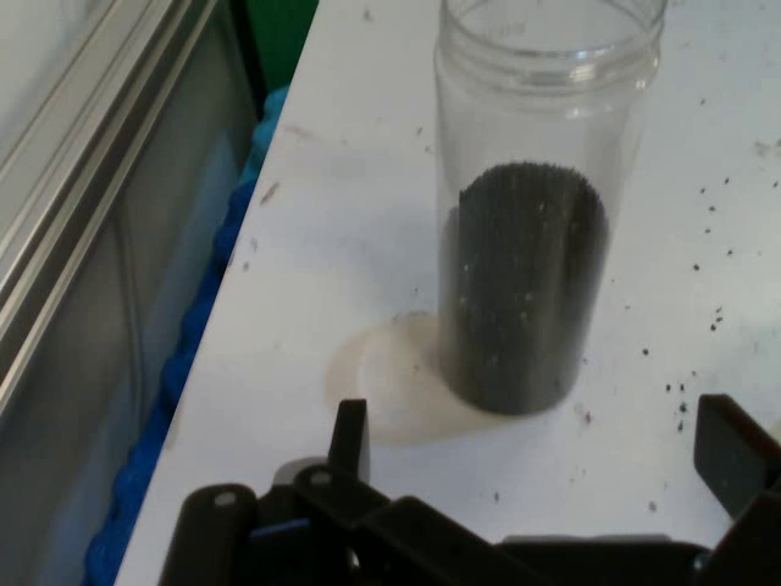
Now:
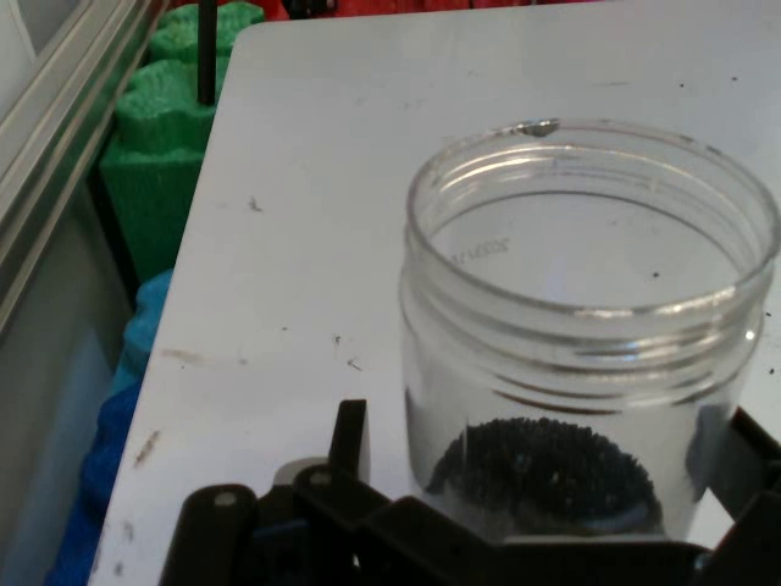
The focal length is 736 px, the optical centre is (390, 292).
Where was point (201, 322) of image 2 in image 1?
[315, 109]
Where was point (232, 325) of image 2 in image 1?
[339, 114]
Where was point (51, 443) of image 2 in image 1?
[190, 221]
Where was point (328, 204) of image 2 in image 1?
[430, 21]
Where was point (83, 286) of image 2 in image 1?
[220, 92]
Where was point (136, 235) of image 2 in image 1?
[266, 47]
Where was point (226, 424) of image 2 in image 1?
[328, 184]
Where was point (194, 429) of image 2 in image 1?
[304, 185]
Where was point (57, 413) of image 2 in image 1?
[196, 197]
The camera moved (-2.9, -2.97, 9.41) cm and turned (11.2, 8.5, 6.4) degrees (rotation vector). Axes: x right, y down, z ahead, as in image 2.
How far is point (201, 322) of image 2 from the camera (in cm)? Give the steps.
Match in image 1: (315, 109)
Lens distortion: small
With the camera's turn undone = (315, 109) rotated by (-11.2, -8.5, -6.4) degrees = (194, 269)
Shift in y = 269 − 322 = -53 px
Pixels from centre = 269 − 292 = -23 px
Depth = (focal length × move down − pixels from centre × move ahead) / shift = (736 × (-2.97) − (-23) × 9.41) / (-53) = (-2185.92 − (-216.43)) / (-53) = -1969.49 / (-53) = 37.2 cm
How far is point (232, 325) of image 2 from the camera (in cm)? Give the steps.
Match in image 1: (339, 114)
Lens distortion: small
With the camera's turn undone = (339, 114) rotated by (-11.2, -8.5, -6.4) degrees = (218, 272)
Shift in y = 272 − 325 = -53 px
Pixels from centre = 272 − 292 = -20 px
Depth = (focal length × move down − pixels from centre × move ahead) / shift = (736 × (-2.97) − (-20) × 9.41) / (-53) = (-2185.92 − (-188.2)) / (-53) = -1997.72 / (-53) = 37.7 cm
